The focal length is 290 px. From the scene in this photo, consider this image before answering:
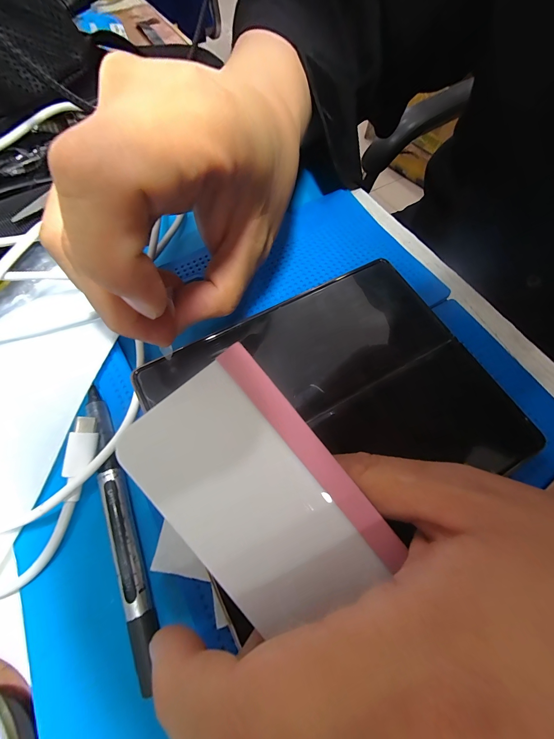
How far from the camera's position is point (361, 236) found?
0.193 meters

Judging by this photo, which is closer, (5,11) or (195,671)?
(195,671)

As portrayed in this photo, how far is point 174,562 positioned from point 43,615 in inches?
2.08

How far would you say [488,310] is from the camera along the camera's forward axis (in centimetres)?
18.3

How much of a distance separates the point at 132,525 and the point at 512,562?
0.416 ft

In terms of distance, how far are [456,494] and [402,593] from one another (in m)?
0.033

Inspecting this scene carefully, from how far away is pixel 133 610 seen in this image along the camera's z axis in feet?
0.348

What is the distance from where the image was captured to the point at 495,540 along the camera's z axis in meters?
0.071

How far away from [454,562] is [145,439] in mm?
87

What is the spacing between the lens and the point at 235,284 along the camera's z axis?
131 mm

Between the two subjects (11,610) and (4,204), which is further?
(4,204)

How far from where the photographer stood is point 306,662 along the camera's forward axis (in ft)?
0.198

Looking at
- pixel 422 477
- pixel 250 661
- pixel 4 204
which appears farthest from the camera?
pixel 4 204

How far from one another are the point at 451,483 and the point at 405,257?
14.7 cm

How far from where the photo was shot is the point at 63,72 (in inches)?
8.31

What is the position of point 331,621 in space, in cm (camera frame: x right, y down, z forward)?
(1.3, 5.9, 6.8)

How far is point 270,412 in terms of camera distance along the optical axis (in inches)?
3.68

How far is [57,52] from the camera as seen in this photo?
0.211 metres

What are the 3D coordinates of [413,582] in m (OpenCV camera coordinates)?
(0.032, 0.050, 0.068)

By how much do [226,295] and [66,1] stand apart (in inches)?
11.10

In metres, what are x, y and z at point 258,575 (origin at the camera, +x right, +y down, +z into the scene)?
(-0.006, 0.062, 0.087)

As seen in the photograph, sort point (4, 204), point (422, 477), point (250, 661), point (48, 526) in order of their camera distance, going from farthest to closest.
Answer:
point (4, 204)
point (48, 526)
point (422, 477)
point (250, 661)

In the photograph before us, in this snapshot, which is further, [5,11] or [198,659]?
[5,11]
